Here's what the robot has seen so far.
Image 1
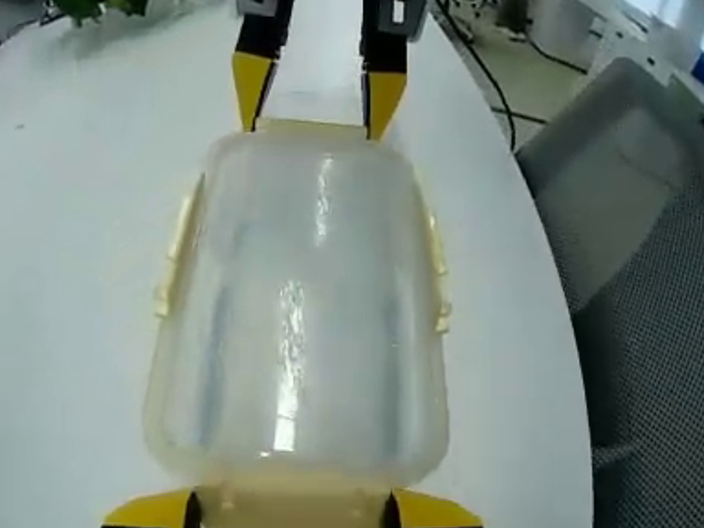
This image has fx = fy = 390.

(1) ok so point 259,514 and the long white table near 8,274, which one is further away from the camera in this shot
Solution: the long white table near 8,274
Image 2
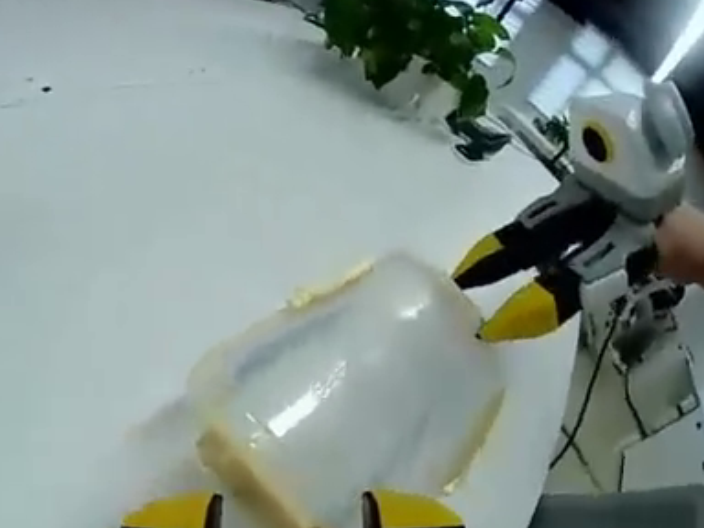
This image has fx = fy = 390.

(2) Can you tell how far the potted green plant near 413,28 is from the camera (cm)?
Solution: approx. 54.3 cm
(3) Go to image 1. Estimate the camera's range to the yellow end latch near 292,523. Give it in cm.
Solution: approx. 10.1 cm
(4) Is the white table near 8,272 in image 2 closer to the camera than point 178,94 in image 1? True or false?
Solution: true
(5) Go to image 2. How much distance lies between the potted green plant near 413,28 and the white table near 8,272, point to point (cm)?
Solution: approx. 62.1 cm
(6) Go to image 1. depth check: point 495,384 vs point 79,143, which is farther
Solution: point 79,143
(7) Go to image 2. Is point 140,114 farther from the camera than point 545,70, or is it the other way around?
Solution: point 545,70
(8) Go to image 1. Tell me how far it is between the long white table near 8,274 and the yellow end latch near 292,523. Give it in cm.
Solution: approx. 30.5 cm
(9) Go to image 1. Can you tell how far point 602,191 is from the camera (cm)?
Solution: approx. 30.6 cm
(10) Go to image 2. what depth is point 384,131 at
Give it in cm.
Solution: approx. 59.8 cm
